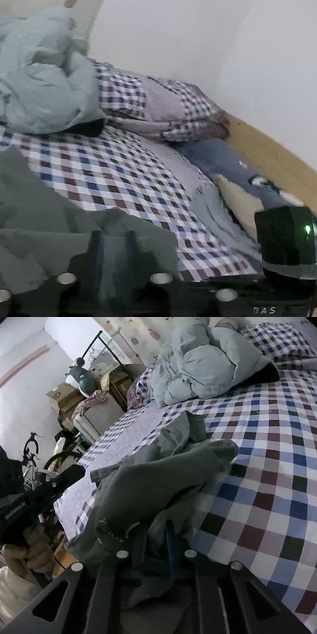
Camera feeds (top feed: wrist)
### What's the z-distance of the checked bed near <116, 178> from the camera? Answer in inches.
about 19.7 in

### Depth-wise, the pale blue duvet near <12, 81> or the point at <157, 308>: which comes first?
the point at <157, 308>

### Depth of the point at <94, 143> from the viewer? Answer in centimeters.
about 62.0 cm

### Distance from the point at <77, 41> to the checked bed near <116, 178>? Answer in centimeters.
about 61.2 cm

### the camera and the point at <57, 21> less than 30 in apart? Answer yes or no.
yes

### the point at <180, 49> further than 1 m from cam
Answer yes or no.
yes

